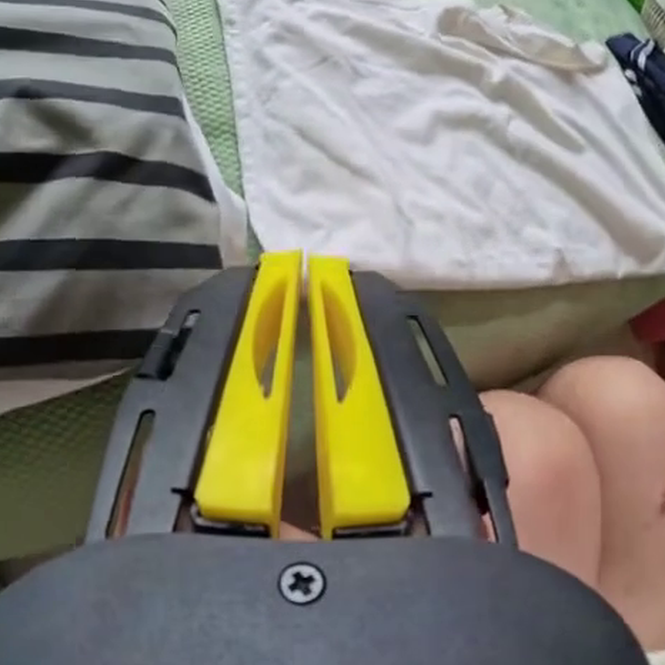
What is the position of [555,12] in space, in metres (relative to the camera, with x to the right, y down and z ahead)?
(0.401, -0.532, 0.480)

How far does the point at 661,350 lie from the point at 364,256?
132.2cm

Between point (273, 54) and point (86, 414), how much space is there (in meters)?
0.332

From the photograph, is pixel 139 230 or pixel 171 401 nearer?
pixel 171 401

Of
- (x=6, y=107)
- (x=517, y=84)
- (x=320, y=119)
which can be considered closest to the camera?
(x=6, y=107)

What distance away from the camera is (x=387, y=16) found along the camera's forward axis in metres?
0.350

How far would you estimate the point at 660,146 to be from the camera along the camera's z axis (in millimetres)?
487

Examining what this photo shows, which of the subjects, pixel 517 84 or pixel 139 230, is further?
pixel 517 84

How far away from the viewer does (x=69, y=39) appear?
0.131 m

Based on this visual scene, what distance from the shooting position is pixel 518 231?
0.330m

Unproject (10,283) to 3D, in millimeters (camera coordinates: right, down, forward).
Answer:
(-124, -15, 122)

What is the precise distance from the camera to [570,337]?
36.7 centimetres

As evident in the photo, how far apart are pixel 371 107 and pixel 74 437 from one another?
0.353 m

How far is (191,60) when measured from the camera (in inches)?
10.98

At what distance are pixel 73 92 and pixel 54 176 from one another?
4.1 cm

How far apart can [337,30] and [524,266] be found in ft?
0.960

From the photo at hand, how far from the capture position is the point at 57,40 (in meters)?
0.127

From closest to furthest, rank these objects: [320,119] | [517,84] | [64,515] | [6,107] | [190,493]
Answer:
1. [190,493]
2. [6,107]
3. [64,515]
4. [320,119]
5. [517,84]

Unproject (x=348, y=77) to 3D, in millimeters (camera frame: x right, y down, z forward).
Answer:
(17, -233, 319)

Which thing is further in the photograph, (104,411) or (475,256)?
(475,256)

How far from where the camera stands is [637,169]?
1.388 ft

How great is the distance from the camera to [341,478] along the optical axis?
7.2 cm

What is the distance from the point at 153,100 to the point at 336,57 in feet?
0.786
